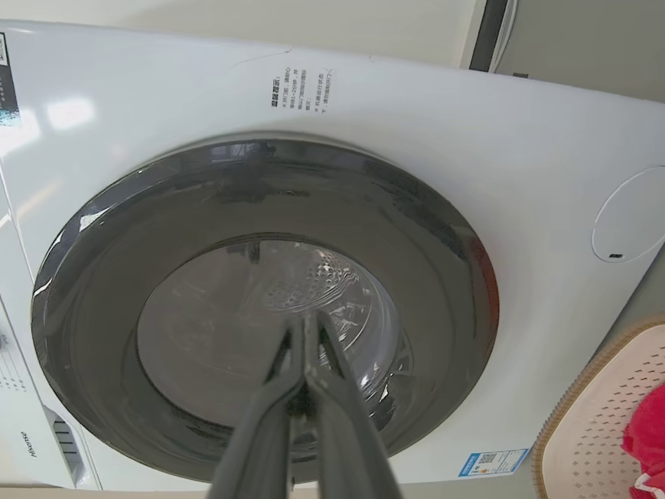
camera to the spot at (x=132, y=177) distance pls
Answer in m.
Somewhere near 0.25 meters.
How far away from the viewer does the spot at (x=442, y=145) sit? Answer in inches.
13 inches or so.
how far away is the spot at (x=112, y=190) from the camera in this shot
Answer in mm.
Maybe 257 millimeters.
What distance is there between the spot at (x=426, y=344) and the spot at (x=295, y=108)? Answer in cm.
Just about 26 centimeters.
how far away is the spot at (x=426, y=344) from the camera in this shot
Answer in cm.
Somewhere near 39 centimeters.
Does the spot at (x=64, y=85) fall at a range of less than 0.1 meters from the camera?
No.
